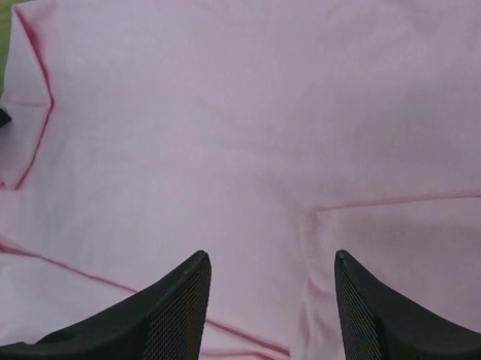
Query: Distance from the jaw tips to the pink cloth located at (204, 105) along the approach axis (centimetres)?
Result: 13 cm
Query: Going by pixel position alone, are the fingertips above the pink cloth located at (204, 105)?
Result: no
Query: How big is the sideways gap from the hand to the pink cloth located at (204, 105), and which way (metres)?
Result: 0.04 m to the left
